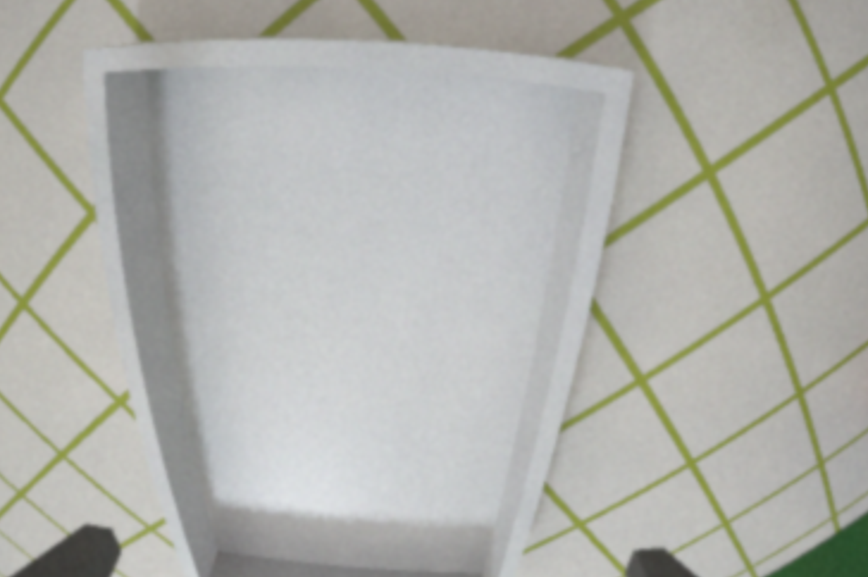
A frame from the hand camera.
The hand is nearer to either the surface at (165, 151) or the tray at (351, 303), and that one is the tray.
